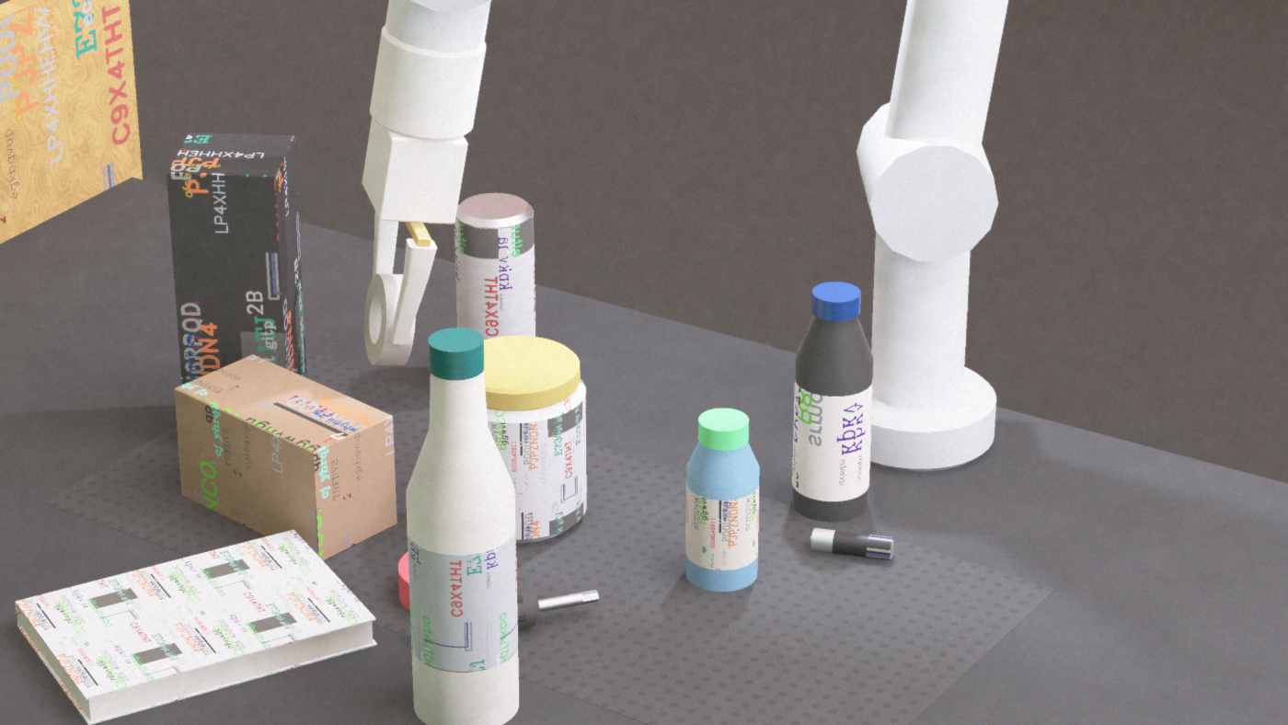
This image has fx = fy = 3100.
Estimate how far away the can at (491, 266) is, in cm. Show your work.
Real size ≈ 5.2 cm
Edges: (455, 267), (533, 265)
Size in the image = √((533 − 455)² + (267 − 265)²) = 78 px
Distance = focal length × real size / size in the image = 3100 × 5.2 / 78 = 206.7 cm
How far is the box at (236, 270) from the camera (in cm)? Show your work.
Real size ≈ 14.6 cm
Edges: (229, 133), (241, 359)
Size in the image = √((241 − 229)² + (359 − 133)²) = 226 px
Distance = focal length × real size / size in the image = 3100 × 14.6 / 226 = 200.3 cm
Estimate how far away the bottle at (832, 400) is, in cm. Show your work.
Real size ≈ 15.5 cm
Edges: (829, 522), (836, 282)
Size in the image = √((836 − 829)² + (522 − 282)²) = 240 px
Distance = focal length × real size / size in the image = 3100 × 15.5 / 240 = 200.2 cm
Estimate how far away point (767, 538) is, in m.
1.942
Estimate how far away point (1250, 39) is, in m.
4.759
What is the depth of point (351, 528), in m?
1.926
